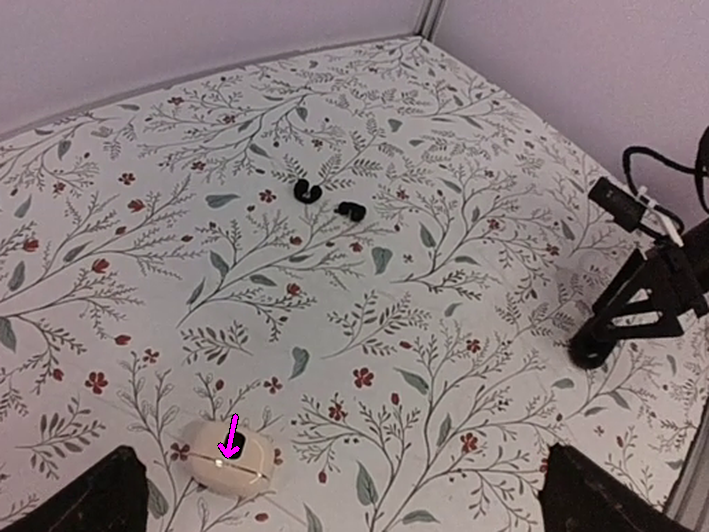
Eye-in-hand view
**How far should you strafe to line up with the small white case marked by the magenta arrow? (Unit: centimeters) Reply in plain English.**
Maybe 7.2 cm left.

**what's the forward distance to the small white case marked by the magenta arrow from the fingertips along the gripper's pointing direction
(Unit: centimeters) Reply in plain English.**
About 11.7 cm, forward only.

